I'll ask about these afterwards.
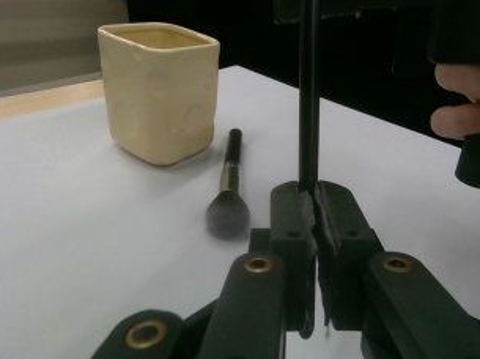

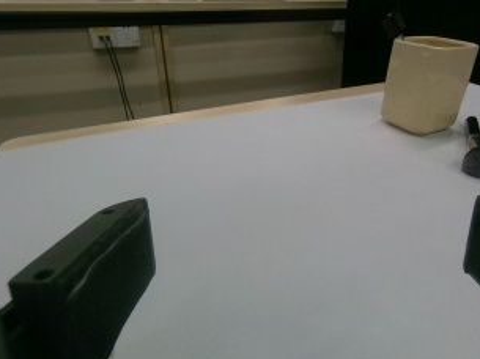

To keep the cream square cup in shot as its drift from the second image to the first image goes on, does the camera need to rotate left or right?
Left

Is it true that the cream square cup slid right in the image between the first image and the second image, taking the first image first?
Yes

